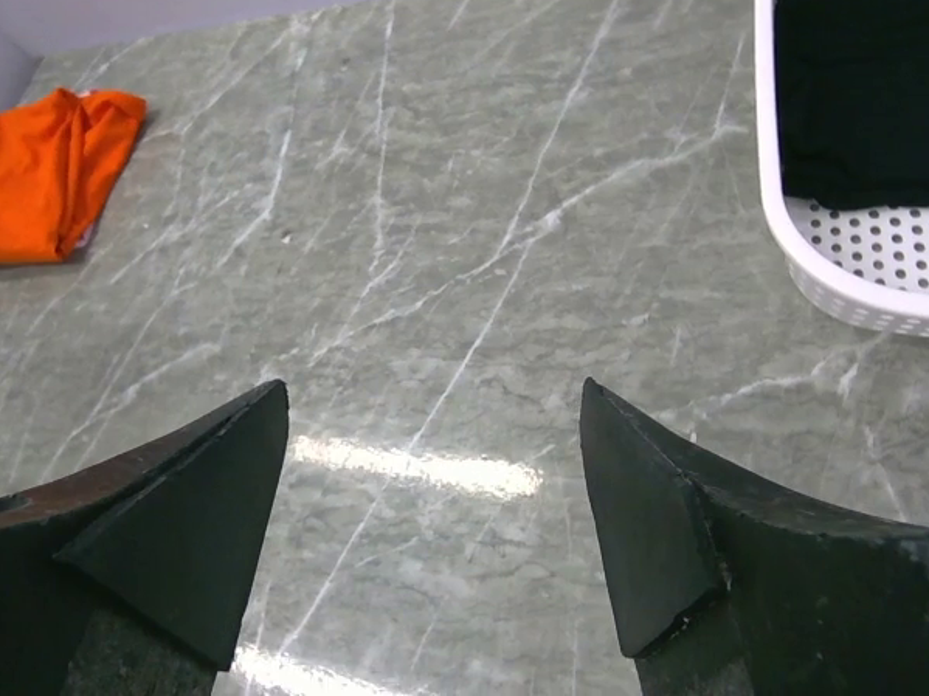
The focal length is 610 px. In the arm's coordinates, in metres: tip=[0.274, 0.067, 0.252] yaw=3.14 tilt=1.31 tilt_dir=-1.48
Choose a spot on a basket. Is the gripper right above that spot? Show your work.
Basket: pixel (849, 254)
Going straight down, the gripper lands at: (591, 514)
Offset right in the picture ≈ 0.170 m
Offset up in the picture ≈ 0.145 m
Picture right, in the arm's axes = (cos(yaw), sin(yaw)) = (cos(3.14), sin(3.14)) = (-1.000, 0.002)
Picture up, in the arm's axes = (-sin(yaw), cos(yaw)) = (-0.002, -1.000)
Move = offset right × picture right + offset up × picture up = 0.170 × (-1.000, 0.002) + 0.145 × (-0.002, -1.000) = (-0.170, -0.145) m
New position = tip + move = (0.274, 0.067) + (-0.170, -0.145) = (0.104, -0.078) m
Length of the move = √((-0.170)² + (-0.145)²) = 0.223 m
Lined up (within 0.02 m)? 0.223 ≥ 0.02, so no
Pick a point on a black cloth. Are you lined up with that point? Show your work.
Black cloth: pixel (855, 13)
Going straight down, the gripper lands at: (591, 514)
Offset right in the picture ≈ 0.209 m
Offset up in the picture ≈ 0.318 m
Picture right, in the arm's axes = (cos(yaw), sin(yaw)) = (cos(3.14), sin(3.14)) = (-1.000, 0.002)
Picture up, in the arm's axes = (-sin(yaw), cos(yaw)) = (-0.002, -1.000)
Move = offset right × picture right + offset up × picture up = 0.209 × (-1.000, 0.002) + 0.318 × (-0.002, -1.000) = (-0.210, -0.318) m
New position = tip + move = (0.274, 0.067) + (-0.210, -0.318) = (0.064, -0.251) m
Length of the move = √((-0.210)² + (-0.318)²) = 0.381 m
Lined up (within 0.02 m)? 0.381 ≥ 0.02, so no
